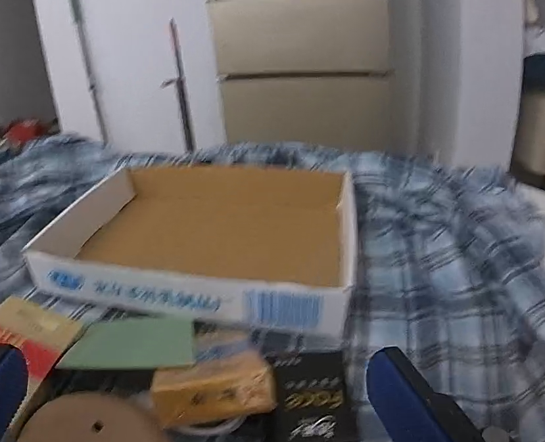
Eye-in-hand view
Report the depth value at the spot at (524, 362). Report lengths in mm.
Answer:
It's 209 millimeters away.
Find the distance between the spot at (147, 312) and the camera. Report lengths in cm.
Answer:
Around 27.7 centimeters.
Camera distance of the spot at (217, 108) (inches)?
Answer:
Its depth is about 66.9 inches.
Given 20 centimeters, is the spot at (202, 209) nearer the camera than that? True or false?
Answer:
false
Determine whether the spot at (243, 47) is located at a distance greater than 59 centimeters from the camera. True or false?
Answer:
true
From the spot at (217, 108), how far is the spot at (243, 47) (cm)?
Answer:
Roughly 62.3 centimeters in a straight line.
